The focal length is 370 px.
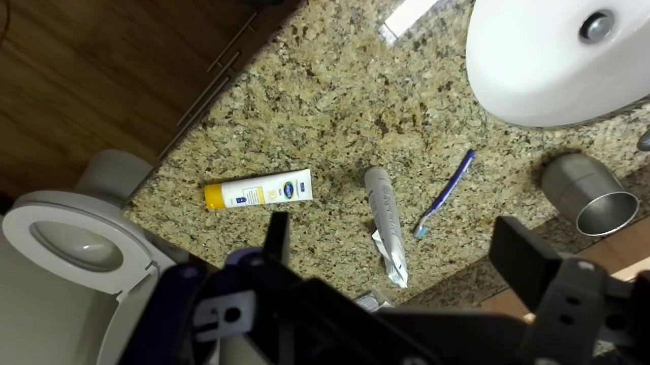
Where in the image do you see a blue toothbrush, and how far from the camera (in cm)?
[450, 190], 60.0 cm

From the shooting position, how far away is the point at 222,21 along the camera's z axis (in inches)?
50.42

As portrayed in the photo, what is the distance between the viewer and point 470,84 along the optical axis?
0.505 meters

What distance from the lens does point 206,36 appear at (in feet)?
4.295

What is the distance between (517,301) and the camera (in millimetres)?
639

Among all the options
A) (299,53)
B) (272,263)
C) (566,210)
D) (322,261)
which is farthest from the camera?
(322,261)

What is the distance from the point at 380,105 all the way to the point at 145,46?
114.4 centimetres

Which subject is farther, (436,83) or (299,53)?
(436,83)

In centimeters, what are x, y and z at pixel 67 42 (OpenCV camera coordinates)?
(-89.5, -49.7, 129.8)

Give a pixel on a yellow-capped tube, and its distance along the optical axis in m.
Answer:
[258, 190], 0.570 m

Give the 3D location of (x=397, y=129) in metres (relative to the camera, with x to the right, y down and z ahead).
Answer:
(0.105, -0.080, 0.538)

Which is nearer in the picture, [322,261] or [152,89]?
[322,261]

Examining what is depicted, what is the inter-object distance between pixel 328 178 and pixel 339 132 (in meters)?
0.085

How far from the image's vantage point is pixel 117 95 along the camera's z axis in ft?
4.677

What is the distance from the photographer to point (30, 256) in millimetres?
1255

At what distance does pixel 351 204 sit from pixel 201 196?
0.243 m

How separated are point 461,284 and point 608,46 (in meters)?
0.454

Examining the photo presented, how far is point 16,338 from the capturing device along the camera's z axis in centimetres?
133.7

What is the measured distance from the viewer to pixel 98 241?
1289 millimetres
